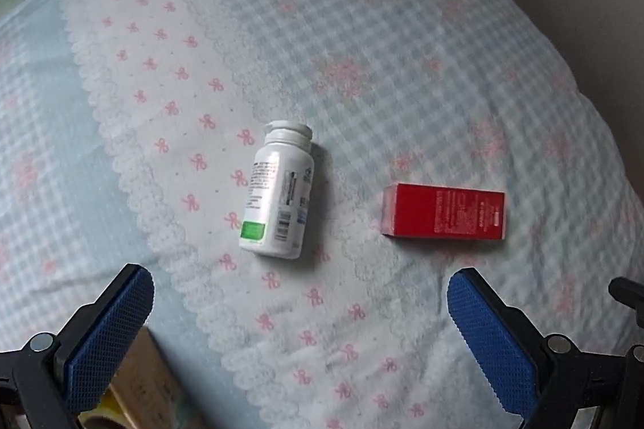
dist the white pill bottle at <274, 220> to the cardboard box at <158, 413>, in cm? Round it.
The distance is about 18 centimetres.

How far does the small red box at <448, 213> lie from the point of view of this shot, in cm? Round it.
It's 26 centimetres away.

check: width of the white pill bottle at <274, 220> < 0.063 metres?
Yes.

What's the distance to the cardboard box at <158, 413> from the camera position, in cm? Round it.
Close to 20 centimetres.

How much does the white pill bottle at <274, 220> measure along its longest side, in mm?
Maybe 104 millimetres.

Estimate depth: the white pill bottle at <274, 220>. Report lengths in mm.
Roughly 250 millimetres.

